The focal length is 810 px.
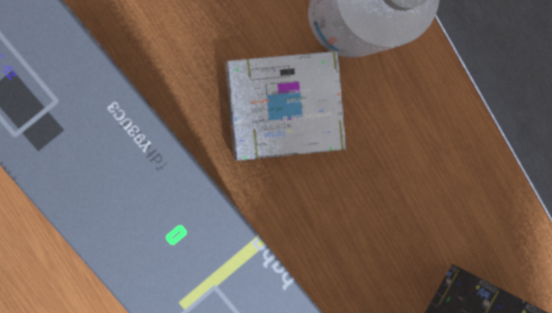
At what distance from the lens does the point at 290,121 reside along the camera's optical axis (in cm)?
59.3

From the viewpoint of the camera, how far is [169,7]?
60.4 centimetres

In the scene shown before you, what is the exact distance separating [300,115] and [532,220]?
0.21 meters

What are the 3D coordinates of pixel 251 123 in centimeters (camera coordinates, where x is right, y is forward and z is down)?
(-1.8, 58.9, -2.4)

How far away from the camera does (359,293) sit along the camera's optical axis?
2.085 feet

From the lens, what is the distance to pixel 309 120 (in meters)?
0.59

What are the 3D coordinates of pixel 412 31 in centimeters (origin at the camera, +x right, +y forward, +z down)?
(8.7, 52.0, -8.0)

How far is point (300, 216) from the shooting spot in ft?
2.05

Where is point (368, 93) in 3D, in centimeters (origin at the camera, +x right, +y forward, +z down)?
(7.2, 62.8, -4.9)

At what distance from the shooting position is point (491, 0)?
44.84 inches

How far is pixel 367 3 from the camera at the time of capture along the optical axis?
1.652ft

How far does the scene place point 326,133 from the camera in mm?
597

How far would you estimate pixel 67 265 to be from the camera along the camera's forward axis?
603mm
